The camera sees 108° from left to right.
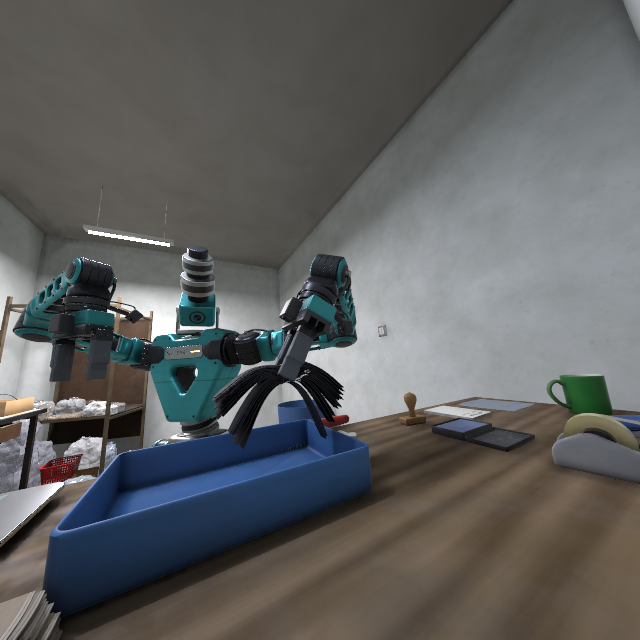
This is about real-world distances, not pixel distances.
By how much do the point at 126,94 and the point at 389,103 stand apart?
170.8cm

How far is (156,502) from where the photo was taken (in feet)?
0.961

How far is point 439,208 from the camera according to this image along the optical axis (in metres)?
1.474

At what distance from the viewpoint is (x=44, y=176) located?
6.621 feet

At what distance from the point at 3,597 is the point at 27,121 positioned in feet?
8.983

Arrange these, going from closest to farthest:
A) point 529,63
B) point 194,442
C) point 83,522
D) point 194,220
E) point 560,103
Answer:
point 83,522
point 194,442
point 560,103
point 529,63
point 194,220

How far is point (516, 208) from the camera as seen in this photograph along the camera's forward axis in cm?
111.8

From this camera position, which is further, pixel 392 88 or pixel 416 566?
pixel 392 88

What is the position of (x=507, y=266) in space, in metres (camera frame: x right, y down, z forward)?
(0.923, -0.263, 1.140)

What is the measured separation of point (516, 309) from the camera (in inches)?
43.38

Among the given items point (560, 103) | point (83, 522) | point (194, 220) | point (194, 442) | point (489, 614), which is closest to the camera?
point (489, 614)

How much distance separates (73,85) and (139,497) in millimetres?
2345

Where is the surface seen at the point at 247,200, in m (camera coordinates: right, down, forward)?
(-0.766, -1.263, 2.450)

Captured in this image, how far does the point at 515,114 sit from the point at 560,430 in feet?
4.834

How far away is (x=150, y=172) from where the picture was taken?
204.0cm

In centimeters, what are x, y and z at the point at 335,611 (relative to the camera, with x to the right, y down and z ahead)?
(1.0, 19.6, 15.6)

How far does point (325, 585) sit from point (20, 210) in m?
4.054

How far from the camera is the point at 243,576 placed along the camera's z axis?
186 mm

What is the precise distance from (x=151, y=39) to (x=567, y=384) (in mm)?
2343

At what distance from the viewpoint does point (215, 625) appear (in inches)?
5.98

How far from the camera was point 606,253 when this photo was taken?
0.867m

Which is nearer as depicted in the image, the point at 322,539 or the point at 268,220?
the point at 322,539

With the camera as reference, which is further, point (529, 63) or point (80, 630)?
point (529, 63)
